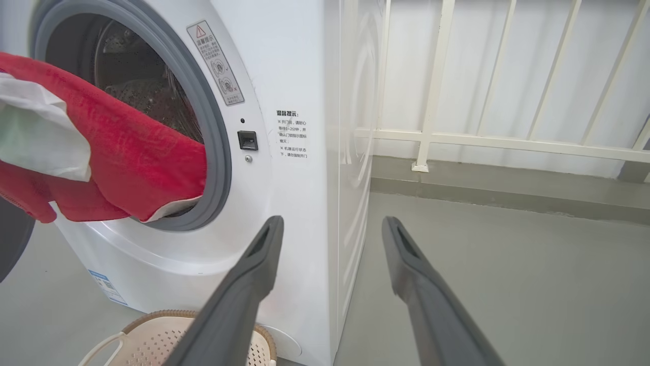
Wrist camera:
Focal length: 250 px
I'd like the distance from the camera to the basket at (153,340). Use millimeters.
469 millimeters

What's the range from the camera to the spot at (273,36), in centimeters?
20.7 centimeters

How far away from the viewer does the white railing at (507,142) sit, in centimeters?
101.8 centimeters

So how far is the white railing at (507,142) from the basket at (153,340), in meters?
1.331 meters

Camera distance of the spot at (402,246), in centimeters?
8.7 centimeters

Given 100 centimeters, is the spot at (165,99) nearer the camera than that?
yes

